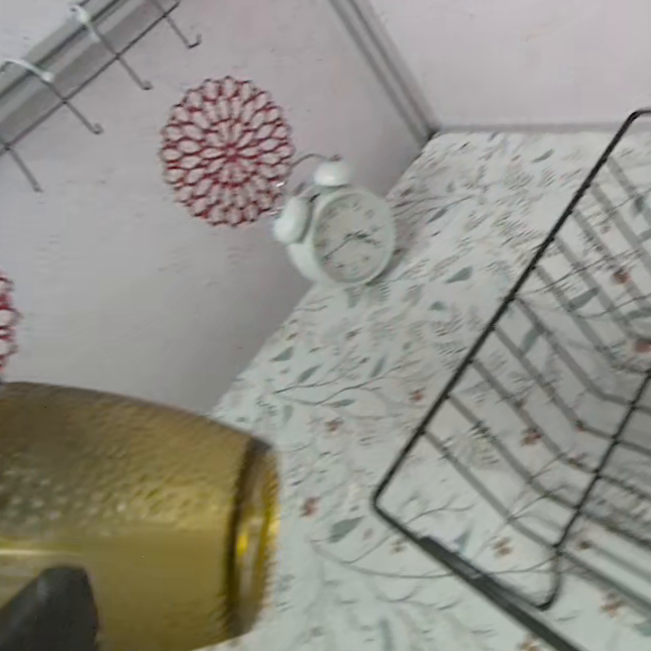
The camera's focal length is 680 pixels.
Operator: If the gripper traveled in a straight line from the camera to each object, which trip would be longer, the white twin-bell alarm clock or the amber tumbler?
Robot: the white twin-bell alarm clock
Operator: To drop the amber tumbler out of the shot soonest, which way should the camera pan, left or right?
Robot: right
